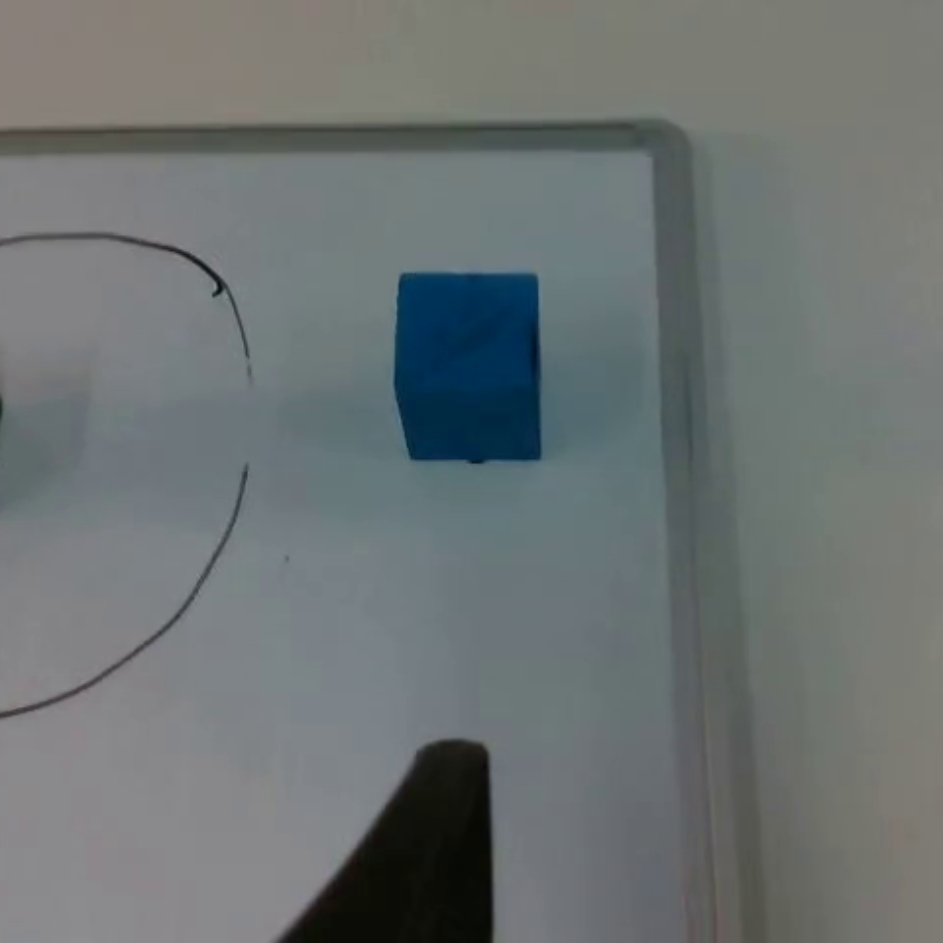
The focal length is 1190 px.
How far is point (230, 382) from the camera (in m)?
0.461
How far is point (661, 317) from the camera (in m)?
0.468
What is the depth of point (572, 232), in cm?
48.9
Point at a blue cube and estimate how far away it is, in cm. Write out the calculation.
Position in the image: (474, 366)
Endpoints: (467, 274), (467, 462)
Span in the image = 462 - 274 = 188 px
Real span ≈ 6.8 cm
Depth = focal length × real span / span in the image = 1190 × 6.8 / 188 = 43.0 cm
